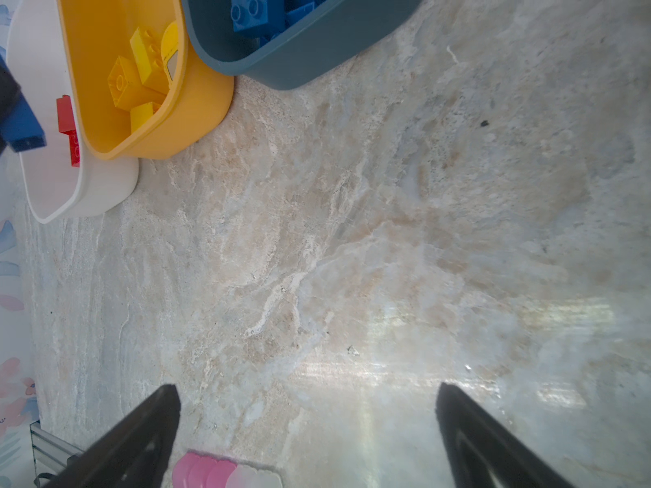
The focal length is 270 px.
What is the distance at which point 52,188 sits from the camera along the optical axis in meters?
0.344

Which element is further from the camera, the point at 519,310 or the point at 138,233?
the point at 138,233

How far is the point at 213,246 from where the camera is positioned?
0.894ft

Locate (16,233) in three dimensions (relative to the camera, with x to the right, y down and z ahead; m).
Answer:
(-0.645, -0.021, 0.528)

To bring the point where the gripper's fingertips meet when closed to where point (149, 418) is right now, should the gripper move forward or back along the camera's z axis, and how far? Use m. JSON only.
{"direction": "back", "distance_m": 0.019}

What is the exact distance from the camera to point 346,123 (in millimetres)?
203

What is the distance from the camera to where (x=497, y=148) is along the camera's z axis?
0.165m

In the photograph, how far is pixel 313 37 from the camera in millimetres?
152

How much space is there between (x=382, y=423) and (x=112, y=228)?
39.3 centimetres

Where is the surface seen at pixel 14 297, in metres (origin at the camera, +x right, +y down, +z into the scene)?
(-0.682, 0.109, 0.555)

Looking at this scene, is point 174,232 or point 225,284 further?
point 174,232

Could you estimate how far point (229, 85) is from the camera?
0.234 meters

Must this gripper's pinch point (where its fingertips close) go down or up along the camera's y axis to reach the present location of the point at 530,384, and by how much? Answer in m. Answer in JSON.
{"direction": "down", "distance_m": 0.025}

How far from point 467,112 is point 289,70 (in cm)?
11.4

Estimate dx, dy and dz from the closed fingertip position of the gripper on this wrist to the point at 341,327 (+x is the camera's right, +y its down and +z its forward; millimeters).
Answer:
(19, 11, 122)

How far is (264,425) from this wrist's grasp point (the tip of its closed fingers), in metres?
0.203

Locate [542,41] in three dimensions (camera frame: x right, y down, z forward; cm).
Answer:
(11.5, -10.1, 15.3)

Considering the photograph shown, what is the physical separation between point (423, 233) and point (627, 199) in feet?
0.307

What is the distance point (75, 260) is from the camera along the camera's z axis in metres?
0.413

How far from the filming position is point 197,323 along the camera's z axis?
291 millimetres

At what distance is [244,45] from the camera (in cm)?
21.8

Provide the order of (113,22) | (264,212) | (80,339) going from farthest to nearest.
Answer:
(80,339)
(113,22)
(264,212)

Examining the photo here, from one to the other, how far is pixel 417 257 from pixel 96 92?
344 millimetres

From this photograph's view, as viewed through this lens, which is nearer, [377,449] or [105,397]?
[377,449]

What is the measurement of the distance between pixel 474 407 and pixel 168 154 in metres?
0.311

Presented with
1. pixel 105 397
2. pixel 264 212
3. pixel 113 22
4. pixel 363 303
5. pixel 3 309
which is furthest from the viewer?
pixel 3 309

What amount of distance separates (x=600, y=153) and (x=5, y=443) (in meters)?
0.985
